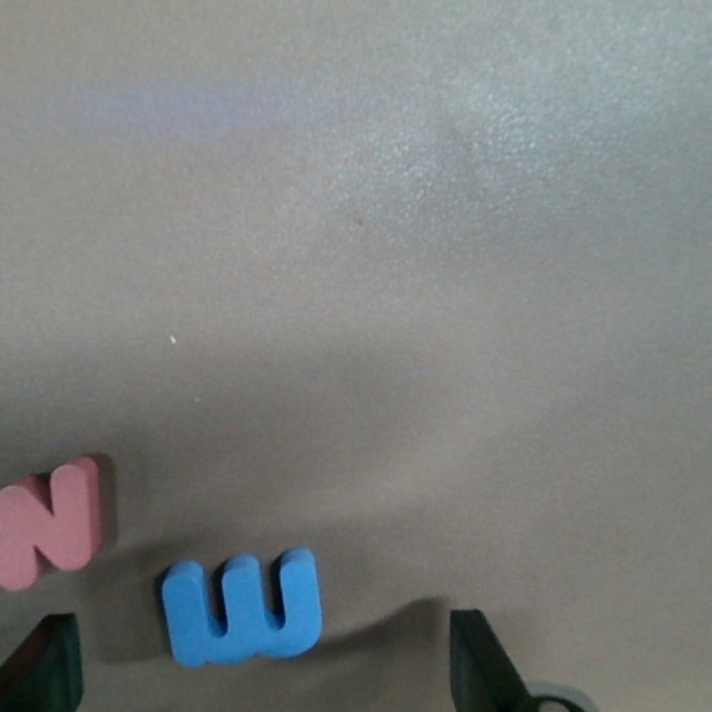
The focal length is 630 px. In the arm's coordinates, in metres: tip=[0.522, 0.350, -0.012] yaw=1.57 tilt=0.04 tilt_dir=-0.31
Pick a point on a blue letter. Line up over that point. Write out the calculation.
Blue letter: at (240, 605)
Going straight down, the gripper lands at: (267, 620)
Gap right in the picture: about -0.005 m
Gap up in the picture: about 0.012 m
Picture right, in the arm's axes = (cos(yaw), sin(yaw)) = (cos(1.57), sin(1.57)) = (0.001, 1.000)
Picture up, in the arm's axes = (-sin(yaw), cos(yaw)) = (-1.000, 0.001)
Move = gap right * picture right + gap up * picture up = -0.005 * (0.001, 1.000) + 0.012 * (-1.000, 0.001) = (-0.012, -0.005) m
New position = tip + move = (0.522, 0.350) + (-0.012, -0.005) = (0.510, 0.345) m
Length of the move = sqrt((-0.012)^2 + (-0.005)^2) = 0.013 m
Lined up to begin with (within 0.02 m)? 0.013 < 0.02, so yes
